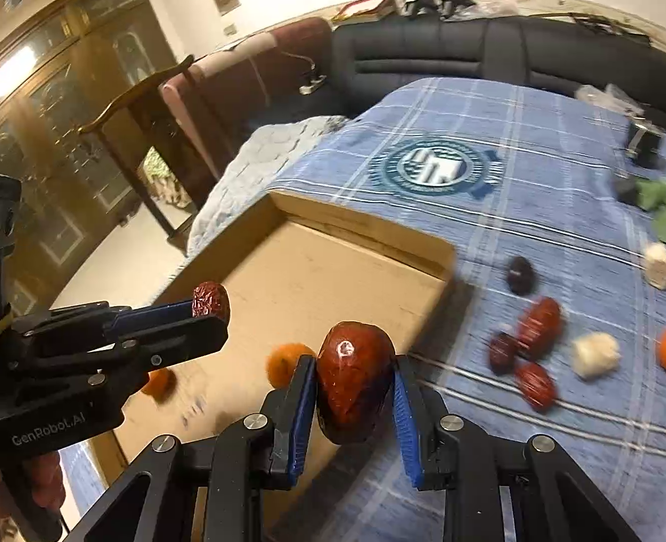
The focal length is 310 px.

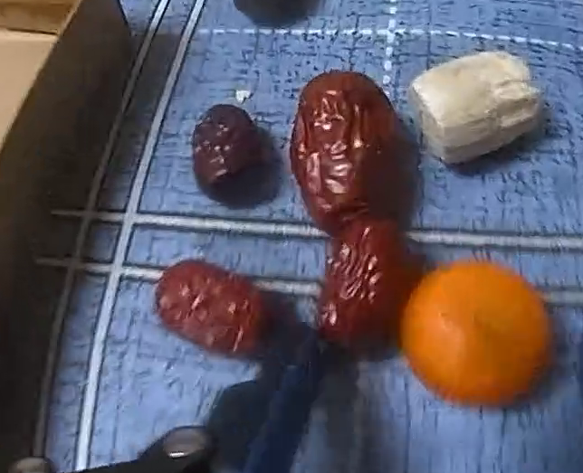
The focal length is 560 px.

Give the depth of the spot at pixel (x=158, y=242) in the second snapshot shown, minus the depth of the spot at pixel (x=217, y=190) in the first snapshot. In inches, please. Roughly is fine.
-25
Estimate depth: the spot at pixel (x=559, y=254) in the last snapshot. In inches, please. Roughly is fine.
5
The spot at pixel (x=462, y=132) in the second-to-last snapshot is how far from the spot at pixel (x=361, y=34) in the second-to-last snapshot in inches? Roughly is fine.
48
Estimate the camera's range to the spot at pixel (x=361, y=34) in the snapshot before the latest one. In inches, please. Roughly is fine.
45
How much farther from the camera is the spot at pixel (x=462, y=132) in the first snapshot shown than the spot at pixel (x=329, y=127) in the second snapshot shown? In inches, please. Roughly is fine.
9
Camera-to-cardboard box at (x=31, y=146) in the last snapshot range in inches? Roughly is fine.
5
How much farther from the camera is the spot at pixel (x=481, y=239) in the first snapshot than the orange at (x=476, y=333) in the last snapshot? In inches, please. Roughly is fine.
5
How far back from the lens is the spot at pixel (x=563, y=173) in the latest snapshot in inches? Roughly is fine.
5
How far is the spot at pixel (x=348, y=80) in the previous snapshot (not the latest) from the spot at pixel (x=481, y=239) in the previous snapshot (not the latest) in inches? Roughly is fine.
55
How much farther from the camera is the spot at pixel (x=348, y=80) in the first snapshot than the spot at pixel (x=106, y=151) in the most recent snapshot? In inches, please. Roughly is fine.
45
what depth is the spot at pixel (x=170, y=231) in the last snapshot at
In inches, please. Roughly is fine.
6
